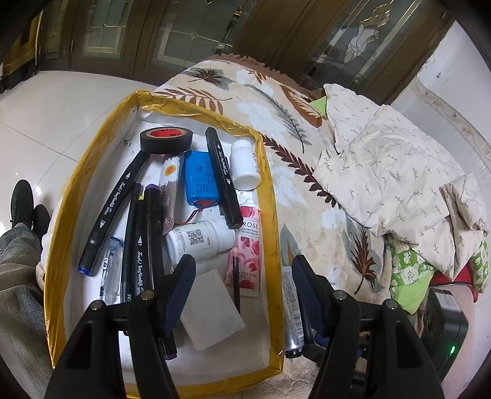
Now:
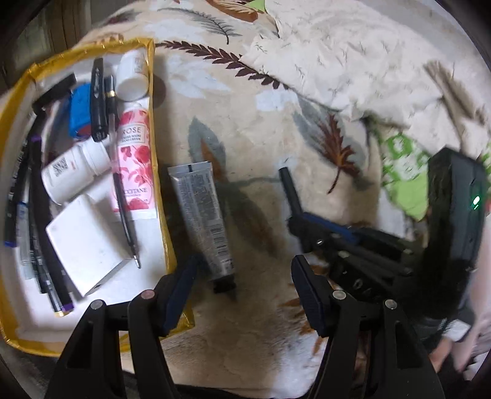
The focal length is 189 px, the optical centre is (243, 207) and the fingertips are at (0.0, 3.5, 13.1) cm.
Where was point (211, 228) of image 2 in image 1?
[294, 317]
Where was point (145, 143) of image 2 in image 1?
[259, 239]
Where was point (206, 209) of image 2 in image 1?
[292, 301]
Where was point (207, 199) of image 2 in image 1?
[292, 296]
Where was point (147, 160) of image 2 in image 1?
[259, 253]
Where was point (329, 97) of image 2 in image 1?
[366, 218]
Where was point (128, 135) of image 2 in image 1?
[248, 228]
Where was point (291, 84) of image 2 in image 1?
[343, 205]
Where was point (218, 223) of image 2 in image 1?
[298, 314]
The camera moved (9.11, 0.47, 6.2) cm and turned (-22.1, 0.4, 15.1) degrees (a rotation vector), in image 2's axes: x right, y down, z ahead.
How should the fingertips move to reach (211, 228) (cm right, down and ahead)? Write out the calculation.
Same point in image 1: (294, 317)
Lens distortion: too large to triangulate
Estimated depth ≈ 13.3 cm
Right of the camera = (x - centre x) · depth / focal length = (211 - 243) · 13.3 / 189 = -2.3 cm
Down from the camera = (y - centre y) · depth / focal length = (228 - 207) · 13.3 / 189 = 1.5 cm
Offset = (right, down, depth) - fingertips = (-2.3, 1.5, 13.3) - (0.0, 3.5, 13.1) = (-2.3, -2.0, 0.2) cm
Would the fingertips close on that exact spot? maybe
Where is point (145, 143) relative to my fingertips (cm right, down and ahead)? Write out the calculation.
Same point in image 1: (259, 239)
Lens distortion: too large to triangulate
Estimated depth ≈ 12.9 cm
Right of the camera ≈ -7.8 cm
Down from the camera ≈ -5.0 cm
Offset = (right, down, depth) - fingertips = (-7.8, -5.0, 12.9) - (0.0, 3.5, 13.1) = (-7.8, -8.5, -0.2) cm
Would the fingertips close on that exact spot? no
